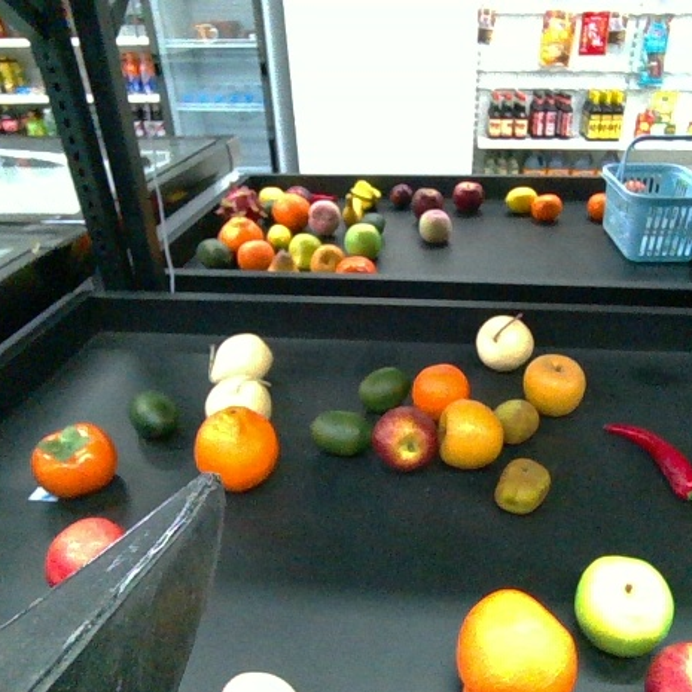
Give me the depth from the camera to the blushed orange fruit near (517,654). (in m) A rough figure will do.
~0.46m
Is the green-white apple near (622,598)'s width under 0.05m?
No
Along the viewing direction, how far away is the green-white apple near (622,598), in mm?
~515mm
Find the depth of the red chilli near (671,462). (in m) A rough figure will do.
~0.74m
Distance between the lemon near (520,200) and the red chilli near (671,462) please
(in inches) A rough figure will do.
~57in
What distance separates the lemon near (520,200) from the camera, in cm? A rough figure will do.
~201cm
